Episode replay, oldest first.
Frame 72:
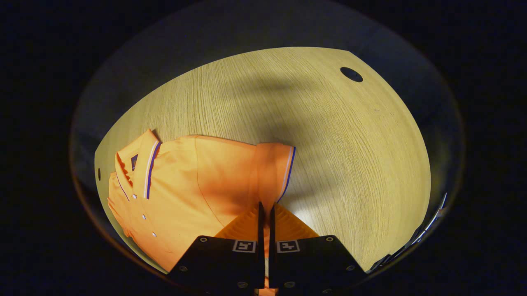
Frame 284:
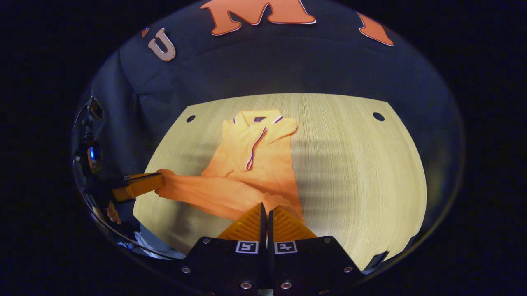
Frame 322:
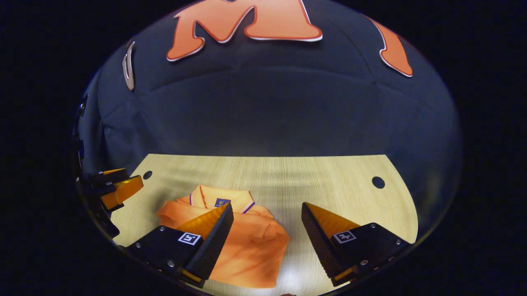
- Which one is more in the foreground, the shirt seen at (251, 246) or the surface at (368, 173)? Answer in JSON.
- {"answer": "shirt seen at (251, 246)"}
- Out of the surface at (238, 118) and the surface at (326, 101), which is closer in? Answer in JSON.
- {"answer": "surface at (326, 101)"}
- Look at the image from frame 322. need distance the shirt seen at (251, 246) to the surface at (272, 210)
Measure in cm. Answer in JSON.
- {"answer_cm": 11.1}
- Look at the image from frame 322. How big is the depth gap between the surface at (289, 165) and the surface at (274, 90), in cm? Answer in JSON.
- {"answer_cm": 14.3}
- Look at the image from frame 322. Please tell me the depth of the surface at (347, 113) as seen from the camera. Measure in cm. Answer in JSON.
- {"answer_cm": 27.9}
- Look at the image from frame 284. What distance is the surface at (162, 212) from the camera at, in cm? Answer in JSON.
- {"answer_cm": 28.6}
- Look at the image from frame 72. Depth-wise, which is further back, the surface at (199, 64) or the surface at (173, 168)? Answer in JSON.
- {"answer": "surface at (199, 64)"}
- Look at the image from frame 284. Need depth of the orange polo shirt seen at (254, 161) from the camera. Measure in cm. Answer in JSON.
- {"answer_cm": 33.1}
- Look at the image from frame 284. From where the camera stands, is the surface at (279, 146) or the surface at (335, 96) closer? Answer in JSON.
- {"answer": "surface at (279, 146)"}
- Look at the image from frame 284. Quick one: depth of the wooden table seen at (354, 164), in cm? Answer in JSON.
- {"answer_cm": 27.9}
